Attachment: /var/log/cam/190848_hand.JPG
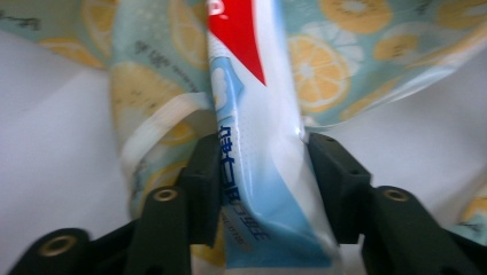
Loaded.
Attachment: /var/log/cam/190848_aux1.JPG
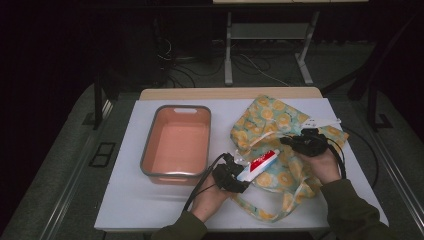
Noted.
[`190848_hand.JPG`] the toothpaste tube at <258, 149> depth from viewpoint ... 3.3 inches
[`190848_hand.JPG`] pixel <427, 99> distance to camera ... 5.8 inches
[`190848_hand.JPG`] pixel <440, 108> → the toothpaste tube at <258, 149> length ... 5.1 inches
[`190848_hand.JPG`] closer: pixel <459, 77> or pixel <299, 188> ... pixel <299, 188>
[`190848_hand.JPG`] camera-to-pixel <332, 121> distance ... 5.4 inches
